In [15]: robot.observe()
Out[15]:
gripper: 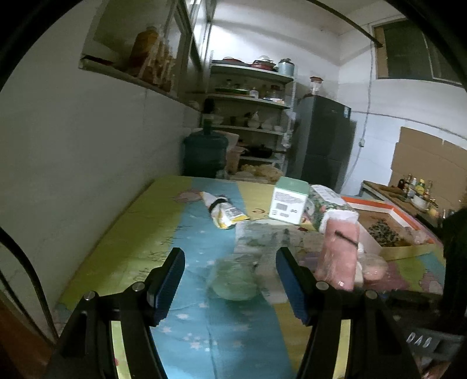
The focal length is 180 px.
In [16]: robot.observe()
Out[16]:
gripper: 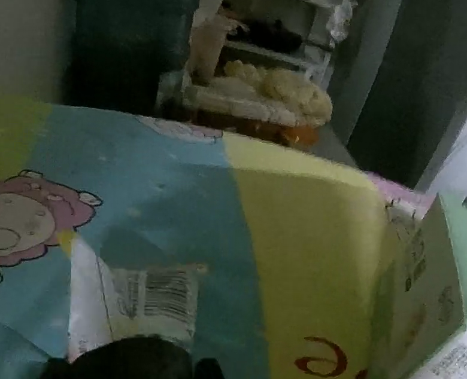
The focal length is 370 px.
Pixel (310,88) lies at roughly 44.2 inches from the camera.
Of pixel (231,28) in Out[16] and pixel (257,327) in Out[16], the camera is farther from pixel (231,28) in Out[16].
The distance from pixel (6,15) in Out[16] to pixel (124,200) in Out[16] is 14.9 inches.
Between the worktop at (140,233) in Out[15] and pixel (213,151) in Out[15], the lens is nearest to the worktop at (140,233) in Out[15].
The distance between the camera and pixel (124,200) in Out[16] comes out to 7.3 inches.
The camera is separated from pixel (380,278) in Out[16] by 7.6 inches.
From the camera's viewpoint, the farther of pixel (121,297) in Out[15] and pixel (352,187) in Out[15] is pixel (352,187) in Out[15].
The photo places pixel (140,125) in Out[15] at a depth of 14.2 inches.
